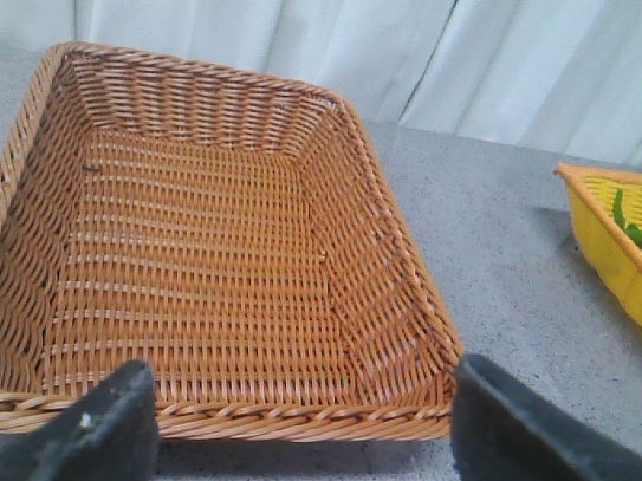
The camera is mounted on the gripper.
Query: In an upside-down mirrored copy of this picture, flipped only top to bottom, which half holds the part of the brown basket located at (193, 218): right or left? Answer in JSON.
Result: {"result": "left"}
Query: Say the yellow basket located at (635, 280) is blown leftward. Does it drift toward the middle or the edge of the image? Answer in JSON.
Result: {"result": "the middle"}
